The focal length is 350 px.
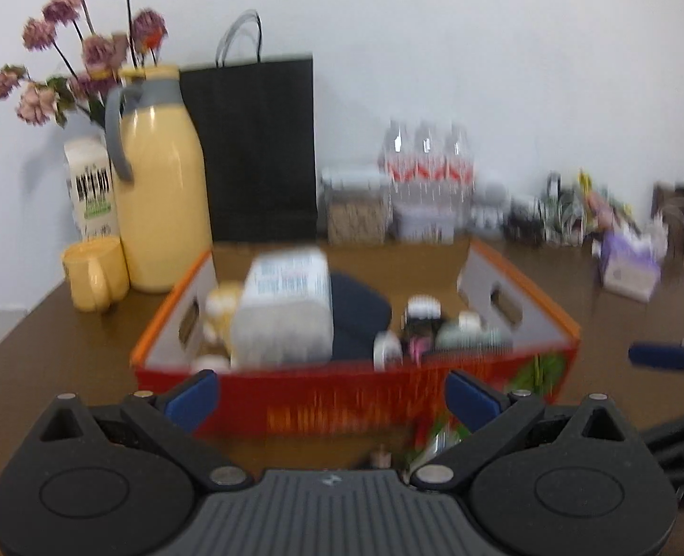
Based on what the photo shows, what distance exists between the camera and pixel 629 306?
409 mm

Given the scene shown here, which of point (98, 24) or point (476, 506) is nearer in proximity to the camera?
point (476, 506)

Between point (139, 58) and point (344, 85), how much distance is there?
379 mm

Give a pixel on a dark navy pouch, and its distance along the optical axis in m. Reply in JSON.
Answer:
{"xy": [359, 315], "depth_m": 0.291}

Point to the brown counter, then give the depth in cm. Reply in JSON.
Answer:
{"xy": [51, 346], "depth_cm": 31.3}

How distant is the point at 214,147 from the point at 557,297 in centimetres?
57.8

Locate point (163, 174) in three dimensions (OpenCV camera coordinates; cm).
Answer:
(-23.0, -13.5, 40.3)

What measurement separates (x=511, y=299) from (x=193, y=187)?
1.376 feet

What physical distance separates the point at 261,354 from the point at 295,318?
3.4 cm

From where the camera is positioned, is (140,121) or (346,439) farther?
(140,121)

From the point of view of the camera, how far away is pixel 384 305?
1.048ft

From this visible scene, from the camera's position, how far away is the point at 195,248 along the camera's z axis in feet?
1.54

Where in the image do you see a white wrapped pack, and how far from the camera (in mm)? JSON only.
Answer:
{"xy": [285, 315], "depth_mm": 222}

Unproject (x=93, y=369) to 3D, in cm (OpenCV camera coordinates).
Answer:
(-25.3, 9.2, 28.7)

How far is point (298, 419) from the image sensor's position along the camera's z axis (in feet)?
0.72

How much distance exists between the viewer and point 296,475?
0.06 m

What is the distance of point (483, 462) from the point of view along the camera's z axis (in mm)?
62

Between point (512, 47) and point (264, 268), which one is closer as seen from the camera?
point (264, 268)

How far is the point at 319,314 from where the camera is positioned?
0.23m

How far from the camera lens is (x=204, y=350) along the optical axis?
32.2cm
